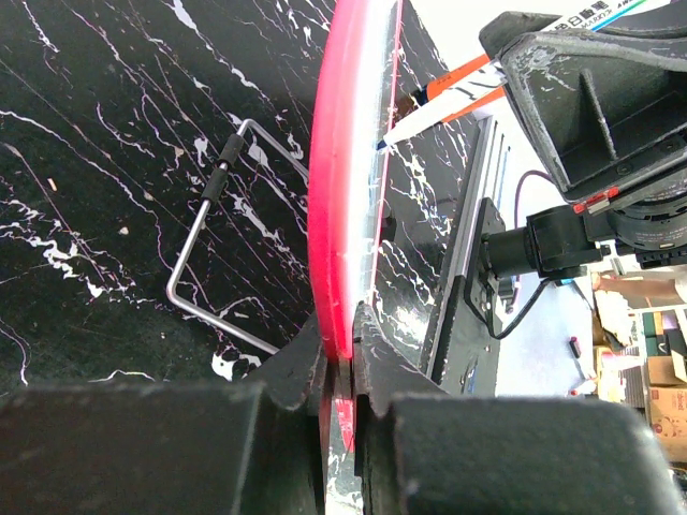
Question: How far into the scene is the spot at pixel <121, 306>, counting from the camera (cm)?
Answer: 22.4 cm

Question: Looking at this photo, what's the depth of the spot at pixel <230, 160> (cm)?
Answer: 29.4 cm

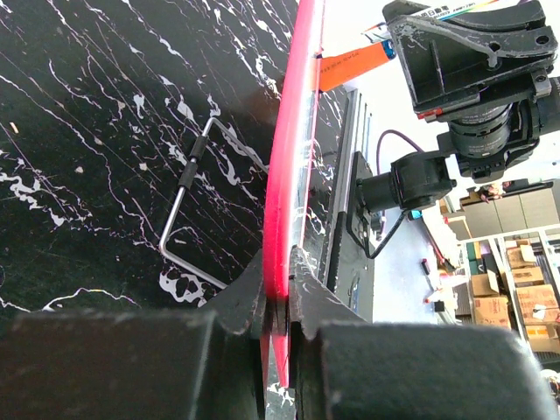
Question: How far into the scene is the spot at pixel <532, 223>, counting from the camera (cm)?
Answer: 380.7 cm

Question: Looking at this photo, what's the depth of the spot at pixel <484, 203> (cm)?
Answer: 407.2 cm

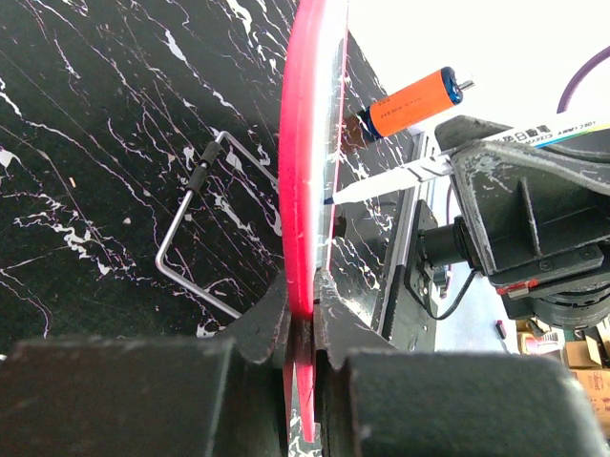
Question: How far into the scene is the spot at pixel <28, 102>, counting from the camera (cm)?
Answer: 22.4 cm

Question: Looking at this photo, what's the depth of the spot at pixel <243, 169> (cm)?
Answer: 35.2 cm

